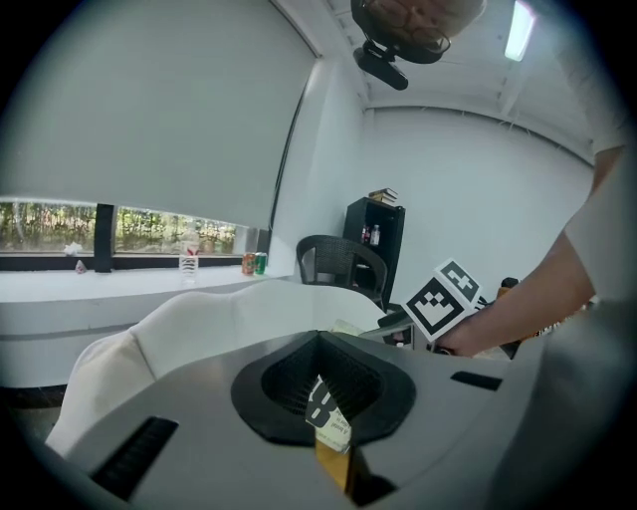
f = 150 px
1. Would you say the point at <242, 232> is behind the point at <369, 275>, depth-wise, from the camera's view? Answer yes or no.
No
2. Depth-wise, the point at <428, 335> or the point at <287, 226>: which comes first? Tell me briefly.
The point at <428, 335> is in front.
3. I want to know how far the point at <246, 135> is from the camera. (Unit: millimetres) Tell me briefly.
Around 689 millimeters.
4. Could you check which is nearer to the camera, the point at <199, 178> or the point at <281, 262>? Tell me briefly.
The point at <199, 178> sits closer.
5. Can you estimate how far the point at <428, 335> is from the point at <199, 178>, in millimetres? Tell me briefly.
They're about 905 millimeters apart.
